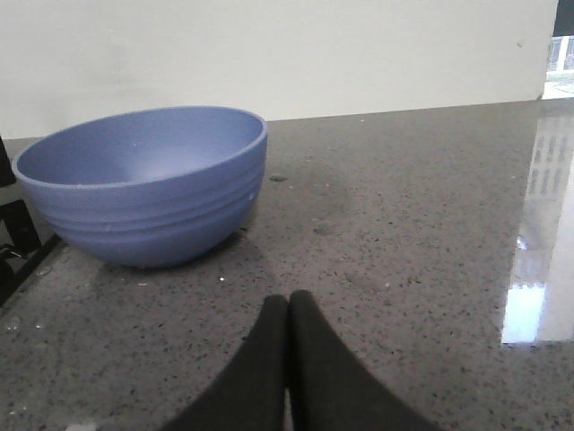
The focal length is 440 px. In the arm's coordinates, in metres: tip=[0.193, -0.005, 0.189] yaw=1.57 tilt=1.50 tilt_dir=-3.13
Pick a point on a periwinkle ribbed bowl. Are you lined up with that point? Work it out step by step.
Periwinkle ribbed bowl: at (144, 184)
Going straight down, the gripper lands: below the image
Error right in the image ~ -0.066 m
Error up in the image ~ 0.098 m
Image right, in the arm's axes = (cos(yaw), sin(yaw)) = (cos(1.57), sin(1.57)) = (0.001, 1.000)
Image up, in the arm's axes = (-sin(yaw), cos(yaw)) = (-1.000, 0.001)
Move = error right * image right + error up * image up = -0.066 * (0.001, 1.000) + 0.098 * (-1.000, 0.001) = (-0.098, -0.066) m
Target = tip + move = (0.193, -0.005) + (-0.098, -0.066) = (0.095, -0.071) m
Length of the move = sqrt((-0.098)**2 + (-0.066)**2) = 0.118 m
Lined up (within 0.02 m)? 0.118 >= 0.02, so no
